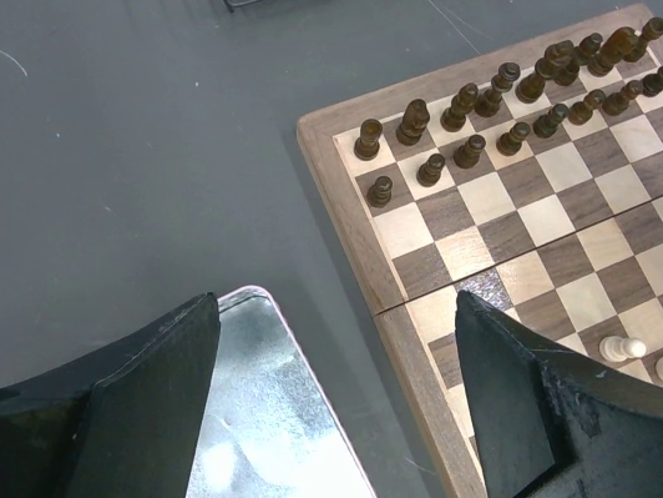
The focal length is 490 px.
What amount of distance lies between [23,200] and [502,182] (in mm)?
328

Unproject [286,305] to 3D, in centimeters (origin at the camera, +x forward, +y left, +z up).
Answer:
(32.5, 3.0, -3.7)

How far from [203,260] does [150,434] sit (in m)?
0.239

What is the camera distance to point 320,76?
1.200ft

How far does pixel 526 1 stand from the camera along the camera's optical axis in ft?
1.285

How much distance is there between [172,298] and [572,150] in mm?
291

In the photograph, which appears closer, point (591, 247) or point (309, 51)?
point (591, 247)

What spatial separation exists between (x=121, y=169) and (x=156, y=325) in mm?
260

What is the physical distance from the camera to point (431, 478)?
0.999 feet

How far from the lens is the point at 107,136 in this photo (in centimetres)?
34.6

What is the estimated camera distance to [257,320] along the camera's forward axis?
1.046ft

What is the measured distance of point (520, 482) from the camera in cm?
9.5

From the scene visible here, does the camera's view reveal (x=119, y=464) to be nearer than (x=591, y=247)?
Yes

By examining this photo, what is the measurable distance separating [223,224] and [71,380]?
0.843ft

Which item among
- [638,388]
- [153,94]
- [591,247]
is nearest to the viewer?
[638,388]

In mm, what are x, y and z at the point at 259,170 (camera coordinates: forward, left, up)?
(346, 51, 56)

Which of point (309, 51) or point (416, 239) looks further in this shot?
point (309, 51)

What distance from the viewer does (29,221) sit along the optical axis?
1.079ft

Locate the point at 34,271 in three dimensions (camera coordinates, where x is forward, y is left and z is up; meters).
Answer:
(0.322, 0.198, -0.015)

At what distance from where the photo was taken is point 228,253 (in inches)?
13.03

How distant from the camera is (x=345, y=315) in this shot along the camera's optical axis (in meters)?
0.325

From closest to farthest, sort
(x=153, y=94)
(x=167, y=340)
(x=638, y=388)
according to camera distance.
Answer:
(x=638, y=388), (x=167, y=340), (x=153, y=94)
